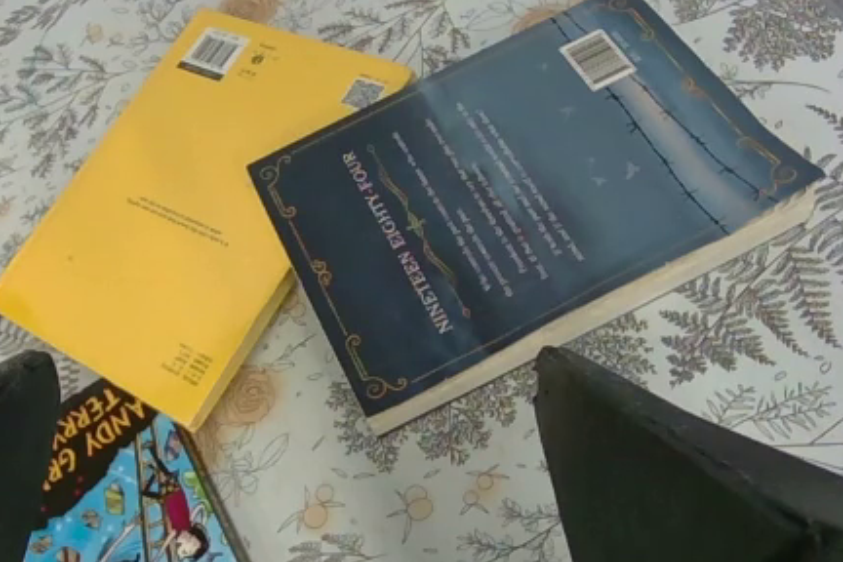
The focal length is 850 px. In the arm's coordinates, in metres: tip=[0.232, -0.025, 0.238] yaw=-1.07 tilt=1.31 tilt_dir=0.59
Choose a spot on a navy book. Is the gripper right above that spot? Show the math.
Navy book: at (527, 190)
Spot straight below the gripper: (481, 529)
Error right in the picture: about 0.036 m
Error up in the picture: about 0.141 m
Picture right, in the arm's axes = (cos(yaw), sin(yaw)) = (cos(-1.07), sin(-1.07)) = (0.480, -0.877)
Picture up, in the arm's axes = (-sin(yaw), cos(yaw)) = (0.877, 0.480)
Move = error right * picture right + error up * picture up = 0.036 * (0.480, -0.877) + 0.141 * (0.877, 0.480) = (0.141, 0.036) m
Goal = tip + move = (0.232, -0.025) + (0.141, 0.036) = (0.373, 0.011) m
Length of the move = sqrt(0.141^2 + 0.036^2) = 0.146 m
Lined up (within 0.02 m)? 0.146 >= 0.02, so no
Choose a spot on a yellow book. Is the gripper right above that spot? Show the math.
Yellow book: at (196, 207)
Spot straight below the gripper: (481, 529)
Error right in the picture: about -0.129 m
Error up in the picture: about 0.162 m
Picture right, in the arm's axes = (cos(yaw), sin(yaw)) = (cos(-1.07), sin(-1.07)) = (0.480, -0.877)
Picture up, in the arm's axes = (-sin(yaw), cos(yaw)) = (0.877, 0.480)
Move = error right * picture right + error up * picture up = -0.129 * (0.480, -0.877) + 0.162 * (0.877, 0.480) = (0.080, 0.191) m
Goal = tip + move = (0.232, -0.025) + (0.080, 0.191) = (0.312, 0.166) m
Length of the move = sqrt(0.080^2 + 0.191^2) = 0.207 m
Lined up (within 0.02 m)? 0.207 >= 0.02, so no
